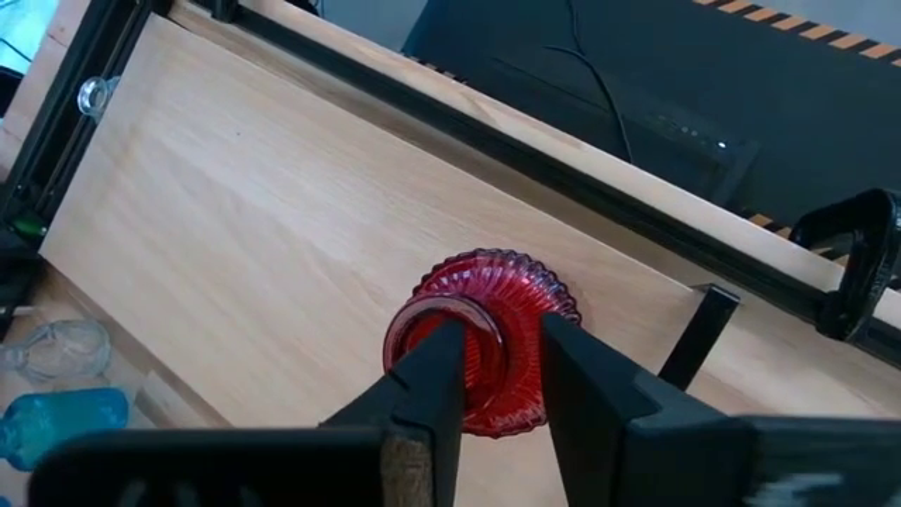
What is the ribbed red vase's position relative to the fingertips, in the tool frame?
-> 0.2 centimetres left, 0.8 centimetres up and 0.7 centimetres forward.
